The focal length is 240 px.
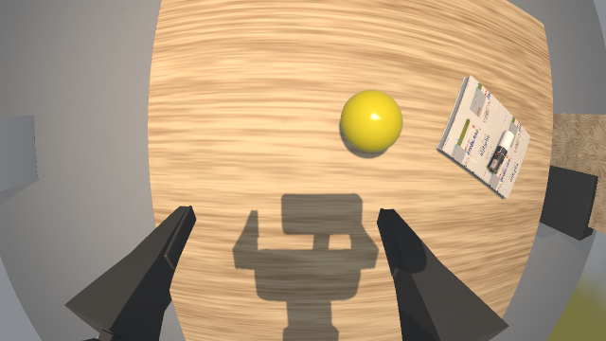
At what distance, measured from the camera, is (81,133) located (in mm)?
1141

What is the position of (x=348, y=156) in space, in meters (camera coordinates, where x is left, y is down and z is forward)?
(-0.055, -0.016, 0.284)

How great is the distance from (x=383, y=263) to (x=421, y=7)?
0.367 meters

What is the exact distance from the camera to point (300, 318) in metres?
0.323

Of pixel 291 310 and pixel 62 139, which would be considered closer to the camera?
pixel 291 310

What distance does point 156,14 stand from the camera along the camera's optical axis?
104.9 centimetres

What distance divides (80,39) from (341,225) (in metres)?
2.077

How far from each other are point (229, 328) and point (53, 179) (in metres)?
2.054

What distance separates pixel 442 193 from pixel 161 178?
0.382 m

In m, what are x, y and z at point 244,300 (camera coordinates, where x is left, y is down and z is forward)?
(0.086, 0.192, 0.314)

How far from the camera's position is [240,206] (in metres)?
0.289

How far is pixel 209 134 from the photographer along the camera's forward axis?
0.896 feet

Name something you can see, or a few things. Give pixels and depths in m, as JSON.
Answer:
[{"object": "book", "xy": [482, 136], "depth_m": 0.271}, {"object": "battery", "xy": [501, 152], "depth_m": 0.259}, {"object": "ball", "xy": [371, 120], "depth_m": 0.213}]

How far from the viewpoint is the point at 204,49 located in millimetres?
255

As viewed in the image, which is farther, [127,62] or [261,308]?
[127,62]

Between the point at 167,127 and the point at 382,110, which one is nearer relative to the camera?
the point at 382,110

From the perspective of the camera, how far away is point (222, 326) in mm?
323

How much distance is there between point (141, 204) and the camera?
4.061 feet
